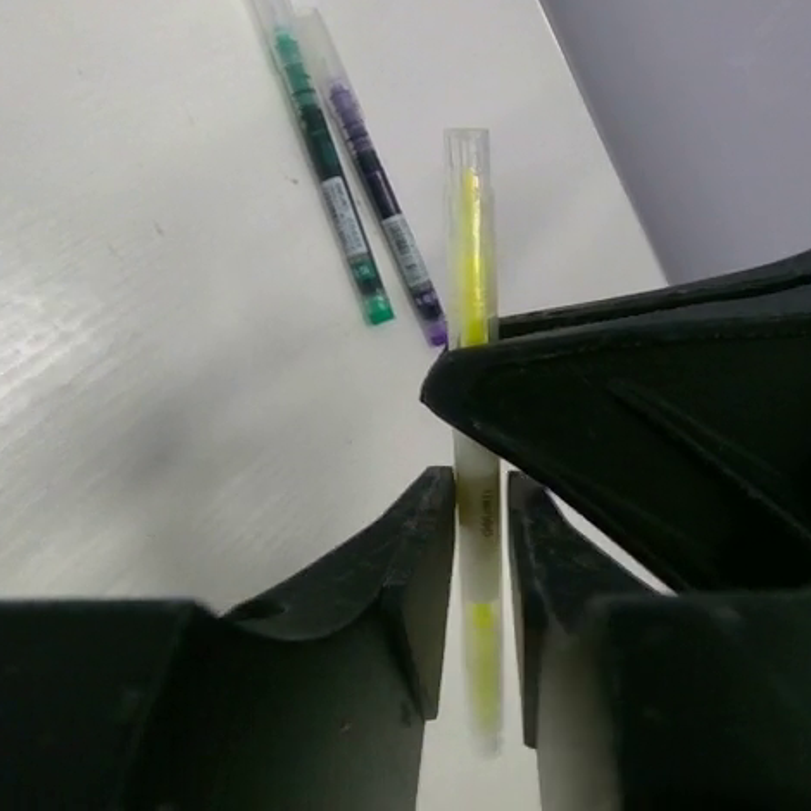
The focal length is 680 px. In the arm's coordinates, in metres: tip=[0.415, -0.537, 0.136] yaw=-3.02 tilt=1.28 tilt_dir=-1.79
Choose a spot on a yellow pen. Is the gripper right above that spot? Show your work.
Yellow pen: pixel (471, 320)
Where the gripper would land: (479, 480)
Offset right in the picture ≈ -0.022 m
Offset up in the picture ≈ 0.027 m
Picture right, in the arm's axes = (cos(yaw), sin(yaw)) = (cos(-3.02), sin(-3.02)) = (-0.993, -0.121)
Picture up, in the arm's axes = (-sin(yaw), cos(yaw)) = (0.121, -0.993)
Move = offset right × picture right + offset up × picture up = -0.022 × (-0.993, -0.121) + 0.027 × (0.121, -0.993) = (0.025, -0.024) m
Goal = tip + move = (0.415, -0.537) + (0.025, -0.024) = (0.440, -0.561) m
Distance to move = √(0.025² + (-0.024)²) = 0.035 m
Lined up (within 0.02 m)? 0.035 ≥ 0.02, so no
